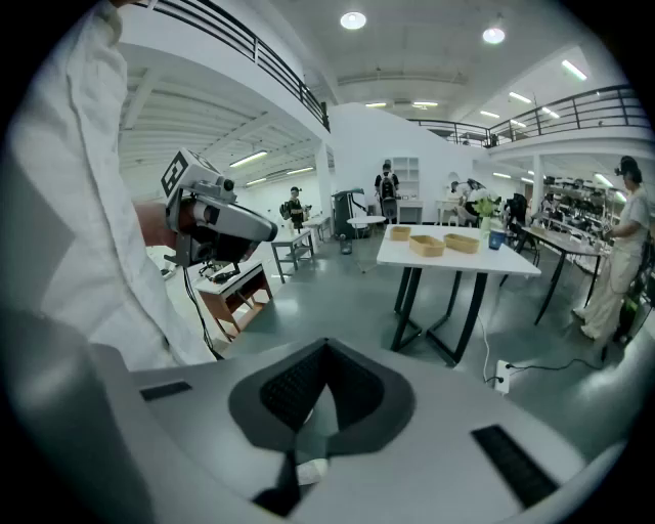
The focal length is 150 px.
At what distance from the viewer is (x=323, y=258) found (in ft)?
8.875

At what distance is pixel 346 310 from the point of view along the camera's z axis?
143.7 cm

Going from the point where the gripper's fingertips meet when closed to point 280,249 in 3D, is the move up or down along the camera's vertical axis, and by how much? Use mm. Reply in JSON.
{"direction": "up", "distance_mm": 394}

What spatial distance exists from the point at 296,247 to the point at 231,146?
112.37 inches

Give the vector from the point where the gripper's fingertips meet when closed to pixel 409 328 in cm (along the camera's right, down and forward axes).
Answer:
(64.9, 46.9, 100.1)

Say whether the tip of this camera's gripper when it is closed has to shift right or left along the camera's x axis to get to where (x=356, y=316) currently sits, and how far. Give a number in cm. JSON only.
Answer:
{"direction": "right", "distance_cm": 25.0}

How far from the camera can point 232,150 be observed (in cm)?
291.0

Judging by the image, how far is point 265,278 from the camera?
1616 mm

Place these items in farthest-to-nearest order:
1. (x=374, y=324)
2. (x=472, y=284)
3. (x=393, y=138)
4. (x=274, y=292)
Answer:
(x=393, y=138) → (x=274, y=292) → (x=472, y=284) → (x=374, y=324)

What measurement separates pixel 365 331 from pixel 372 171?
407.3 cm

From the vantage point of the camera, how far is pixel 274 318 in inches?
56.17

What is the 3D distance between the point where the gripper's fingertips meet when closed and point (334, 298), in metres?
1.563

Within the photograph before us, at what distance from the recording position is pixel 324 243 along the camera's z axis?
11.513 ft

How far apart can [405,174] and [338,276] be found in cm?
344.3

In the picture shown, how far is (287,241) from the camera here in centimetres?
217.3

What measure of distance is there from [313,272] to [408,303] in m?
1.628

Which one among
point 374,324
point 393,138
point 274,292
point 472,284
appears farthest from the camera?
point 393,138

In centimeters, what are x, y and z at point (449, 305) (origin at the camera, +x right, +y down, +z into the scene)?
(95.9, 33.9, 103.1)

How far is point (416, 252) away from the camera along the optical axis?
0.599 metres

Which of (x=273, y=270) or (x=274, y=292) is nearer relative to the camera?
(x=274, y=292)

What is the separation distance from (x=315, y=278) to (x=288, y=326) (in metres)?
0.857

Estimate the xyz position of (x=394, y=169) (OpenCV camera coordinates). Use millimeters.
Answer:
(1689, -2456, 3503)

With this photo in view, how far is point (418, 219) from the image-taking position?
3.810 metres

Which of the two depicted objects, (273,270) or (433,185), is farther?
(433,185)

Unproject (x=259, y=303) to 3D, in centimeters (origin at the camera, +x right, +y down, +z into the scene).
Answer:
(-90.2, 51.6, 184.3)

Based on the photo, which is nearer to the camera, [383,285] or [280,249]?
[383,285]

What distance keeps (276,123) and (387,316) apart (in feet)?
10.955
